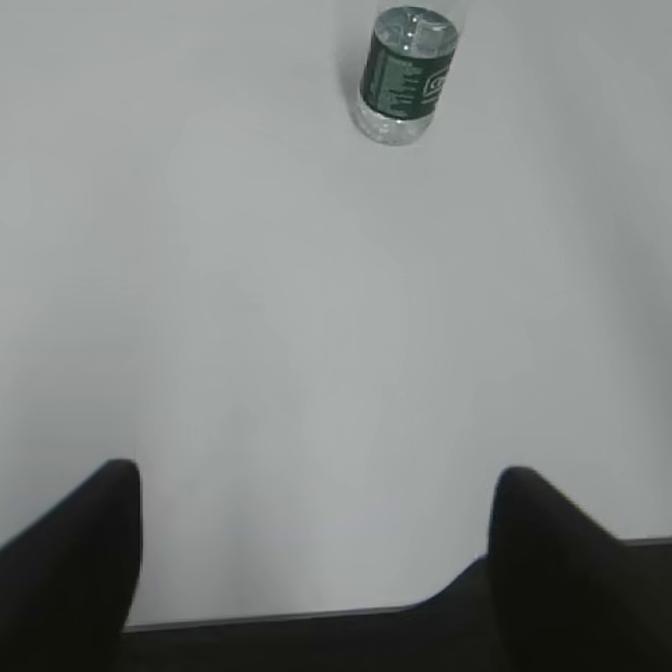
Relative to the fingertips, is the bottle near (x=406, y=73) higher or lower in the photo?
higher
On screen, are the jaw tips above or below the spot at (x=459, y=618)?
above
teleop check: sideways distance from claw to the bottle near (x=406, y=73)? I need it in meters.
0.059 metres right
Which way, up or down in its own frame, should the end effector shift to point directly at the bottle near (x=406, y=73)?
up
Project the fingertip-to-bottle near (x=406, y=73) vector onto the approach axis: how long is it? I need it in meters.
~0.388 metres
